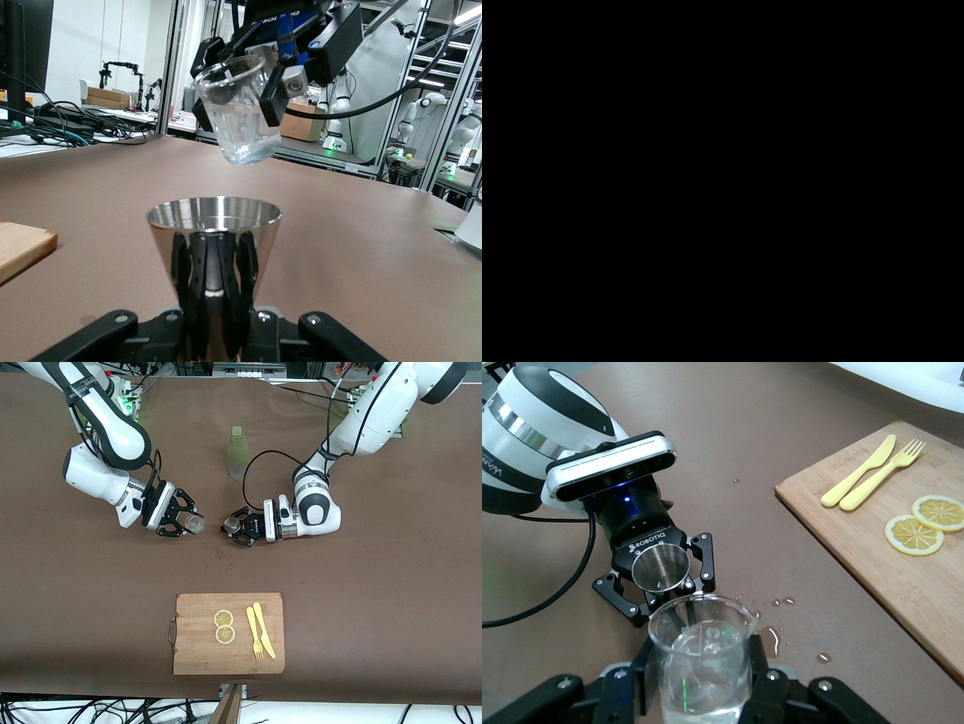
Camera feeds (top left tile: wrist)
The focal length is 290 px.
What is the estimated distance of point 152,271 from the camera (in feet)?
1.01

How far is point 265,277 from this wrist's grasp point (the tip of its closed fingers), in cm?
18.7

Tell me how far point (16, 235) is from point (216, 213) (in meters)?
0.26

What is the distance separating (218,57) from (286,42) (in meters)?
0.07

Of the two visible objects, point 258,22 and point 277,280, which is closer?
point 258,22

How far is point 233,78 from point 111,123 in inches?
38.47

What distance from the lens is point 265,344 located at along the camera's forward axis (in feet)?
0.31

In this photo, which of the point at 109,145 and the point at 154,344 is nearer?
the point at 154,344

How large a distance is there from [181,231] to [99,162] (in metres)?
0.66

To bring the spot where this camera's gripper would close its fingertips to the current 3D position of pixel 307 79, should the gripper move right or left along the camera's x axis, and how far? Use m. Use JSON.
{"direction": "right", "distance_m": 0.064}

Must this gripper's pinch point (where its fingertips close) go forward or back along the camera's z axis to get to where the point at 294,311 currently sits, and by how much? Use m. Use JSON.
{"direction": "forward", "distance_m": 0.125}

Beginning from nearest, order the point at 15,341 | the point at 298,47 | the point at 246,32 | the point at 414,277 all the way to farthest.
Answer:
the point at 15,341
the point at 298,47
the point at 246,32
the point at 414,277

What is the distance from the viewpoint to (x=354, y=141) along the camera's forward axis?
242.8cm

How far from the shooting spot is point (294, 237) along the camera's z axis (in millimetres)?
474

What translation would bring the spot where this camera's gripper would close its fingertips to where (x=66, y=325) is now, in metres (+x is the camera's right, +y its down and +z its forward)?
(-0.124, 0.045, 0.055)

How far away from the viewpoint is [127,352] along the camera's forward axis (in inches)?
3.92

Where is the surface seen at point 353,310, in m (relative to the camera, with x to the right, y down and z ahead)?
(0.118, 0.136, 0.312)

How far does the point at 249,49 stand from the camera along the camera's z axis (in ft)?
0.89

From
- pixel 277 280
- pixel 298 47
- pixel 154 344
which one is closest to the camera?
pixel 154 344

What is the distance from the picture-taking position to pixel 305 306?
11.86 inches

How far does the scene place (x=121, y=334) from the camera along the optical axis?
10.2 cm

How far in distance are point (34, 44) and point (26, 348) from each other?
100.7 centimetres

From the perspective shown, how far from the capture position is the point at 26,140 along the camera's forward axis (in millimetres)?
744

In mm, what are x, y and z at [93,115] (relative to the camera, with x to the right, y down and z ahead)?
(-544, -249, 1054)

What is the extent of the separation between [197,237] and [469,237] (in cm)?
70.6

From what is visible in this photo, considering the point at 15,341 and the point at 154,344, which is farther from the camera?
the point at 15,341

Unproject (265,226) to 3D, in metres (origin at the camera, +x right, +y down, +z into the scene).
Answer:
(0.008, 0.015, 0.103)
